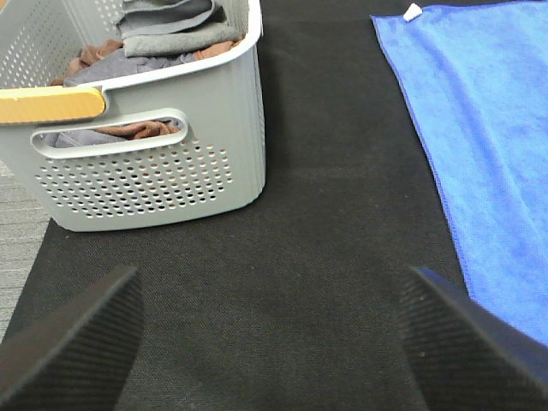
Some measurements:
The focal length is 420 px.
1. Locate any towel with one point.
(484, 145)
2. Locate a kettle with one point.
kettle not found
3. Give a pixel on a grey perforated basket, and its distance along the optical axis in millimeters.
(150, 183), 393 mm
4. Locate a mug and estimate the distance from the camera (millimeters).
no mug in this image
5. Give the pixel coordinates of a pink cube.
not in frame
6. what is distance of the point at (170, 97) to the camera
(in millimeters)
321
